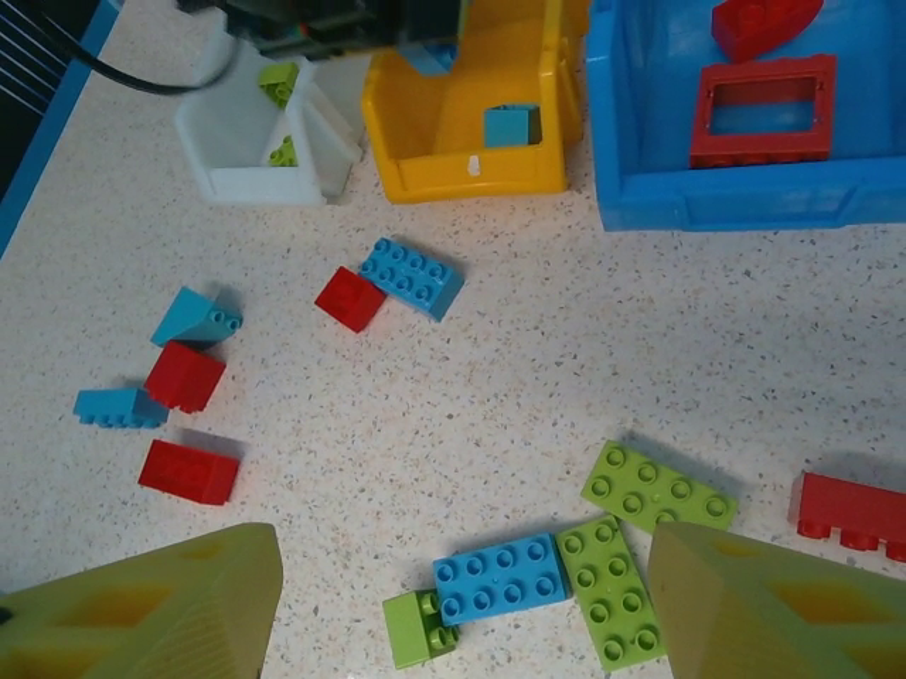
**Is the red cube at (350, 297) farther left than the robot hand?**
Yes.

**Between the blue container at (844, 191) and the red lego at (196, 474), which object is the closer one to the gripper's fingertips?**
blue container

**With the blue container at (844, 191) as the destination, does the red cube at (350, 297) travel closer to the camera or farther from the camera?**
closer

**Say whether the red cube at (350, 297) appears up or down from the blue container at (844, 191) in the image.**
down

